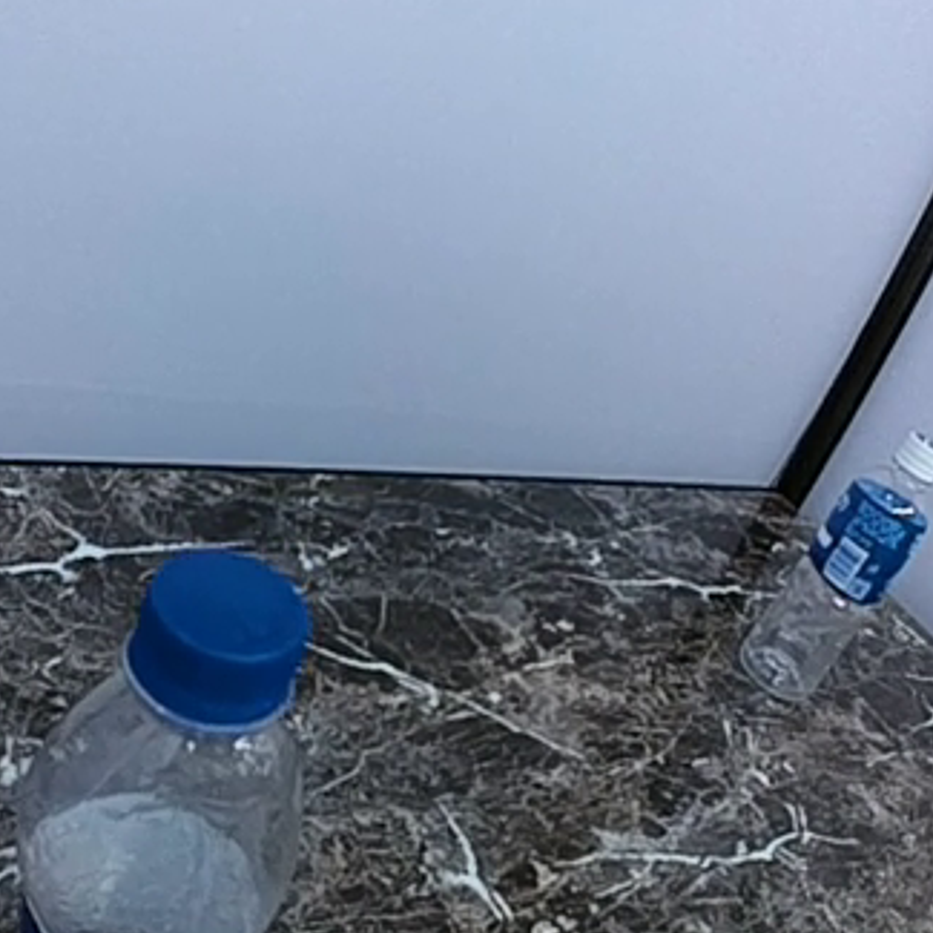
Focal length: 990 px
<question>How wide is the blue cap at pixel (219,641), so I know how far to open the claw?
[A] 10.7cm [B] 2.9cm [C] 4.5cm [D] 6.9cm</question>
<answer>[B] 2.9cm</answer>
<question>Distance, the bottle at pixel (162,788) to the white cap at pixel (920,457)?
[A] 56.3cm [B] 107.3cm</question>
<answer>[A] 56.3cm</answer>
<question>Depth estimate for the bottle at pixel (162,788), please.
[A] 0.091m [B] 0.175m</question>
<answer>[B] 0.175m</answer>
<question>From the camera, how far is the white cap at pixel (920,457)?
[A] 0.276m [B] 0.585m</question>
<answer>[B] 0.585m</answer>
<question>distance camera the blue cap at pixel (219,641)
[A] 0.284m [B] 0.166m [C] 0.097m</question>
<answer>[B] 0.166m</answer>
